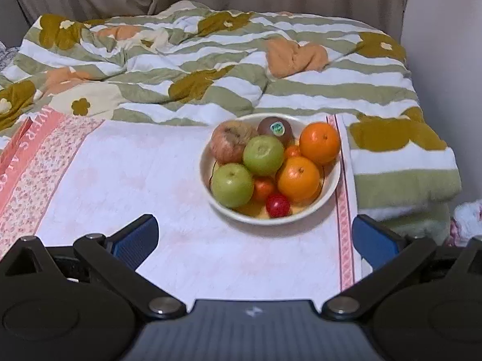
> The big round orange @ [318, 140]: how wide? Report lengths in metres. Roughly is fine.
Roughly 0.06 m.
